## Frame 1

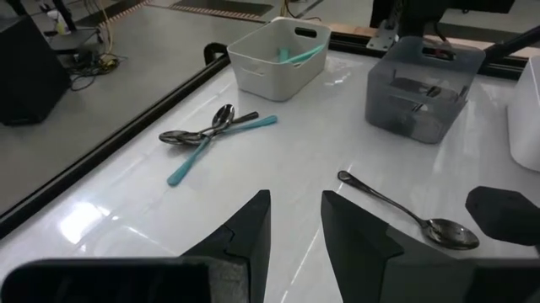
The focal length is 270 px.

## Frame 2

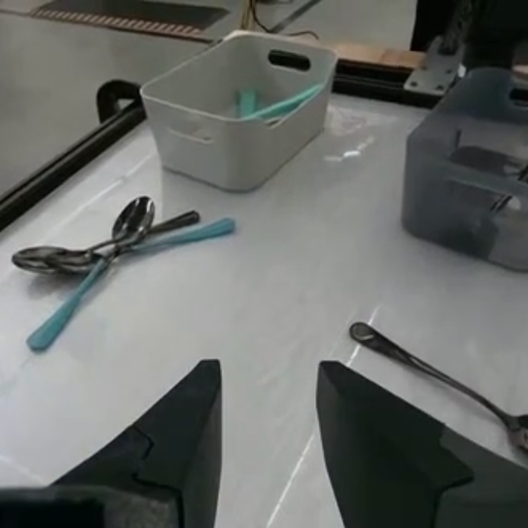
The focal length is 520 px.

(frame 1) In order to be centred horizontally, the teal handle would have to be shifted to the right.
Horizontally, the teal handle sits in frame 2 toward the left.
